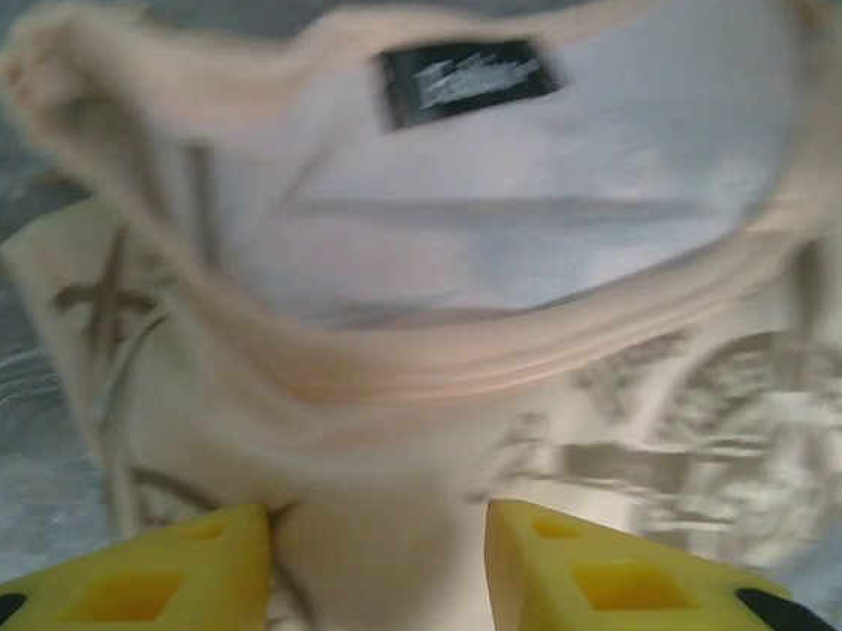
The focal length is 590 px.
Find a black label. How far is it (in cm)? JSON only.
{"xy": [444, 80], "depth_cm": 12.5}
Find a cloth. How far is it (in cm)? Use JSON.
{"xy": [658, 405], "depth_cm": 12.8}
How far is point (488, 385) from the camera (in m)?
0.110
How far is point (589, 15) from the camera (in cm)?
14.9
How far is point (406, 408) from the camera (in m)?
0.103
